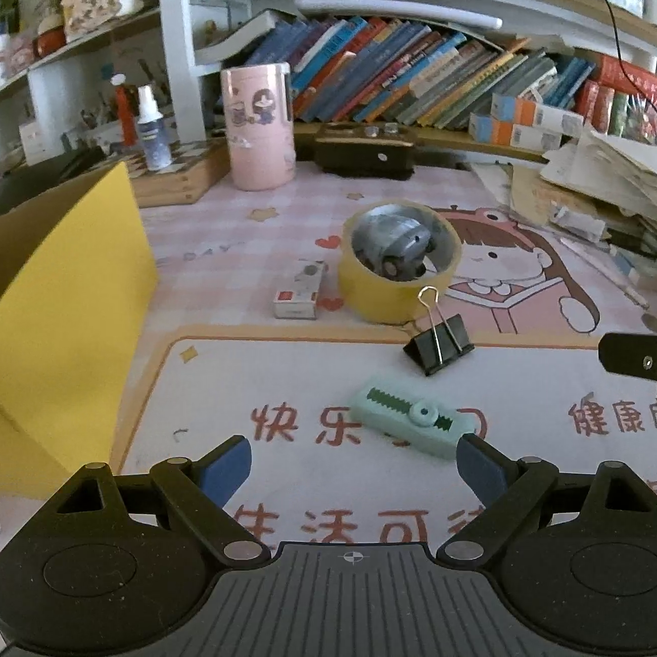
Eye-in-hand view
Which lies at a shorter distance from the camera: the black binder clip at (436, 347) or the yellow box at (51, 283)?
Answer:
the yellow box
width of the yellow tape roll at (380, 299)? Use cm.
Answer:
roughly 7.7 cm
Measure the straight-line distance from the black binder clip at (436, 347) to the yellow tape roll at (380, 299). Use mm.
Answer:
roughly 49 mm
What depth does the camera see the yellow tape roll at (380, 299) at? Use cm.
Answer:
roughly 24.9 cm
